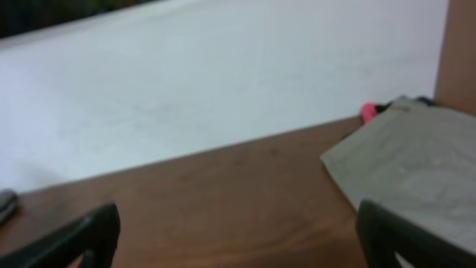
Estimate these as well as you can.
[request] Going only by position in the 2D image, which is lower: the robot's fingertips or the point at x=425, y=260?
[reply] The point at x=425, y=260
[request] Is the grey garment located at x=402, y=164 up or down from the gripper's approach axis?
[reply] Down
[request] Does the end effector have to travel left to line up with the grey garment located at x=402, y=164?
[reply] No
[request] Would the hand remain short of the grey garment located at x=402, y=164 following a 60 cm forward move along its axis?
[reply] No
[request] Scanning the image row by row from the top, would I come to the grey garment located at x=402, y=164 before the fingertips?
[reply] Yes
